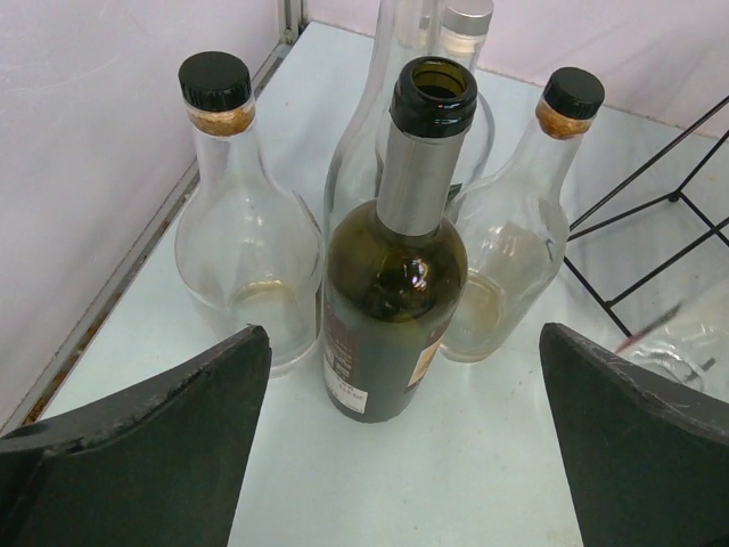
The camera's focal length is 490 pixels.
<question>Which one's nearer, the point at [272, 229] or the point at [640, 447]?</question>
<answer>point at [640, 447]</answer>
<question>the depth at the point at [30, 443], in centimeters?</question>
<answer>6.6</answer>
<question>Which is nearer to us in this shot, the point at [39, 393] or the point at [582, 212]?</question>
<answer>point at [39, 393]</answer>
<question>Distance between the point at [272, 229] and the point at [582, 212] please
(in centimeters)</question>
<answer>38.0</answer>
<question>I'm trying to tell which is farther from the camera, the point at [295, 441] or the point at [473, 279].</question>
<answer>point at [295, 441]</answer>
